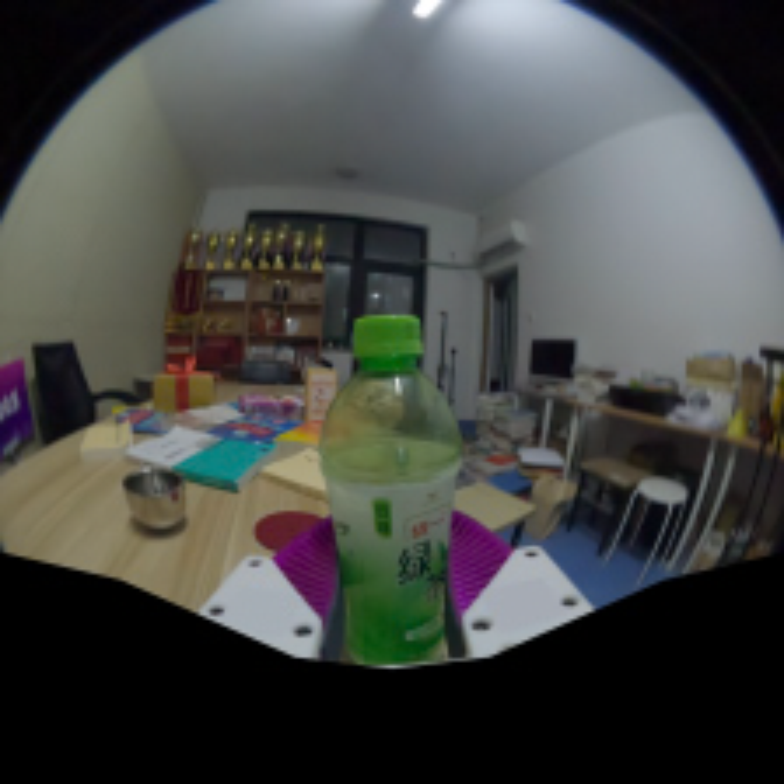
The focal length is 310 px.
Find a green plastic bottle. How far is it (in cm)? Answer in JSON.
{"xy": [393, 509], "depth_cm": 9.1}
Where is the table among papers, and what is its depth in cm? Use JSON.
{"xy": [225, 519], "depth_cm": 30.0}
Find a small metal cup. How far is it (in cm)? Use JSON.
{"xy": [155, 502], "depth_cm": 23.4}
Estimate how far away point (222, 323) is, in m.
2.828
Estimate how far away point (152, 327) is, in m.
2.134
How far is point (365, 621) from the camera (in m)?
0.104
